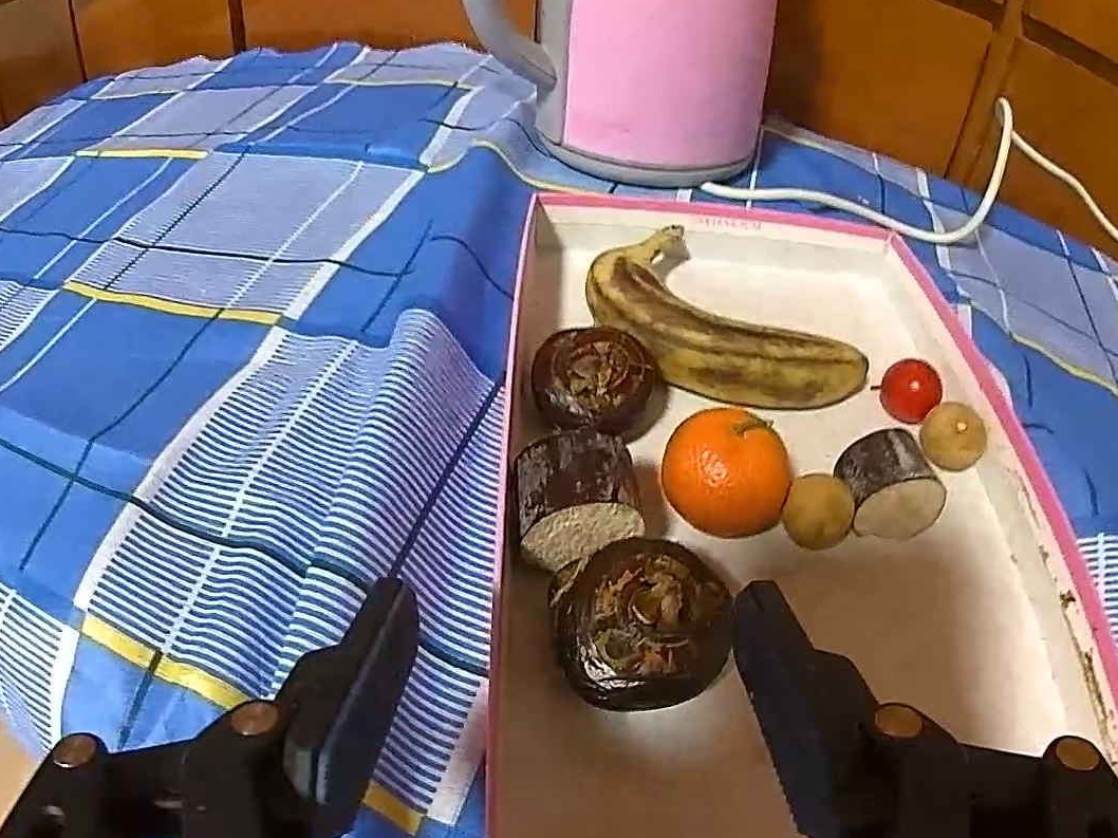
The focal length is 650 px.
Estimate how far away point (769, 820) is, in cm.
13.8
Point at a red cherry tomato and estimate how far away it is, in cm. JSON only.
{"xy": [909, 390], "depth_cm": 22.8}
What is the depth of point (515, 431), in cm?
20.5
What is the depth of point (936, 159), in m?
0.45
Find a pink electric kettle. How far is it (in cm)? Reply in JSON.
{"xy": [645, 60], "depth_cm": 30.6}
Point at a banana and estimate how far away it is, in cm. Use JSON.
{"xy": [715, 356], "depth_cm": 22.4}
